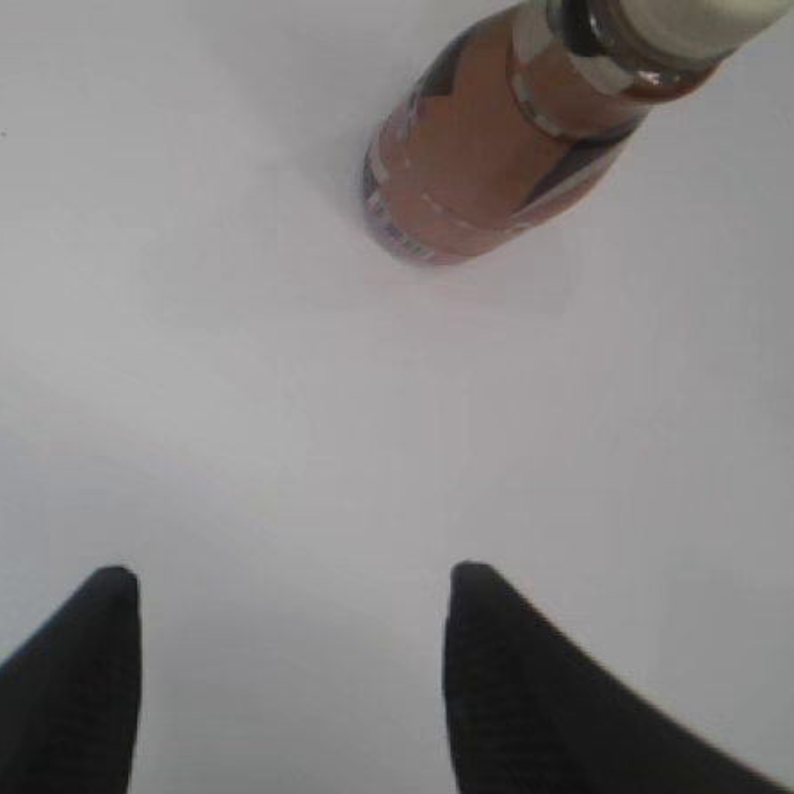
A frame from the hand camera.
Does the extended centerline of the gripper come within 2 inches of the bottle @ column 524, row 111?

no

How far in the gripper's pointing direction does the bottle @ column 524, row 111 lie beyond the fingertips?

0.115 meters

